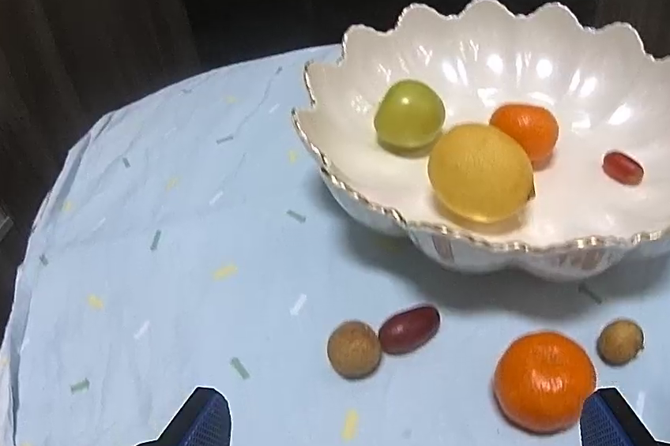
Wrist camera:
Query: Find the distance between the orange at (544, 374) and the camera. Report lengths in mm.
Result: Along the camera's viewing axis, the orange at (544, 374) is 192 mm out.
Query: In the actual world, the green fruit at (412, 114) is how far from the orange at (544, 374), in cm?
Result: Straight-line distance, the green fruit at (412, 114) to the orange at (544, 374): 18.9 cm.
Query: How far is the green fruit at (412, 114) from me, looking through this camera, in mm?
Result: In camera coordinates, the green fruit at (412, 114) has a depth of 306 mm.
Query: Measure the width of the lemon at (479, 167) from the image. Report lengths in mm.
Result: The span of the lemon at (479, 167) from edge to edge is 54 mm.
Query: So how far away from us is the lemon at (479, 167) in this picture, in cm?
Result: The range from the camera to the lemon at (479, 167) is 25.5 cm.
